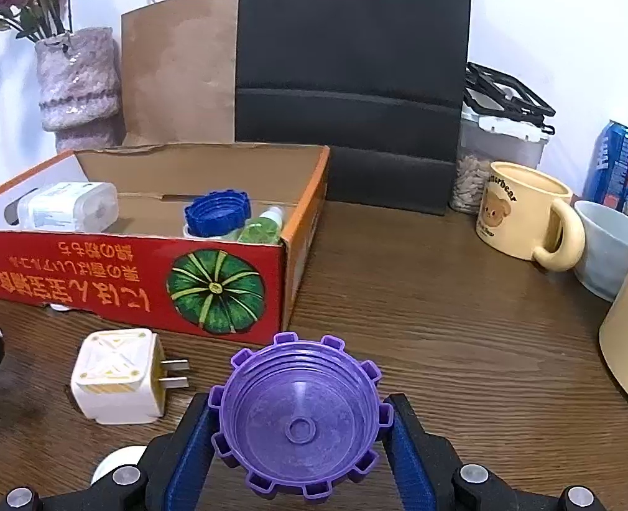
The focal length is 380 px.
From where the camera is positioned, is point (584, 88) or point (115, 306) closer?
point (115, 306)

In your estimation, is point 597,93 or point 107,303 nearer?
point 107,303

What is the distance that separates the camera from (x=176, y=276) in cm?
20.3

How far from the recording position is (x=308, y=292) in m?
0.275

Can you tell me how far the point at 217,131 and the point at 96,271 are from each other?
1.003 feet

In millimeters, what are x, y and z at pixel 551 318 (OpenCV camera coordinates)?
(192, 45, 262)

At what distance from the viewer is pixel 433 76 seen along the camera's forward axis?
14.12 inches

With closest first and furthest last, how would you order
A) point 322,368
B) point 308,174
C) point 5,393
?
1. point 322,368
2. point 5,393
3. point 308,174

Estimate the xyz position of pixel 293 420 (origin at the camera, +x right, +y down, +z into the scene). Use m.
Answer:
(-0.006, 0.049, 0.108)

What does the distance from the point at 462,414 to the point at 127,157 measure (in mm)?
430

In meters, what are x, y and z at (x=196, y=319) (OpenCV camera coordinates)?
(-0.070, 0.037, 0.218)

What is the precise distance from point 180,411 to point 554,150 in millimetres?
566

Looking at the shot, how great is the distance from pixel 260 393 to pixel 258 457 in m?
0.021

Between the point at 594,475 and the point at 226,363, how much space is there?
22.3cm

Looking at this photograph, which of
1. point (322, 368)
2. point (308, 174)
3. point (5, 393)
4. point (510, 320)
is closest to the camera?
point (322, 368)

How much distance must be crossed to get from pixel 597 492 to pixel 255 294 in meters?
0.220

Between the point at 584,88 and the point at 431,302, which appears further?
the point at 584,88

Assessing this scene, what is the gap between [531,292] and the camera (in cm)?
29.3

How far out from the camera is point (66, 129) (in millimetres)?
455

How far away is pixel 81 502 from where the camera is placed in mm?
59

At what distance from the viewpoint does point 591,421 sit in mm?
172

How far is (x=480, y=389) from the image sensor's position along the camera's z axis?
19.9cm

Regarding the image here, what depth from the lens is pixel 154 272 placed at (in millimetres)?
203
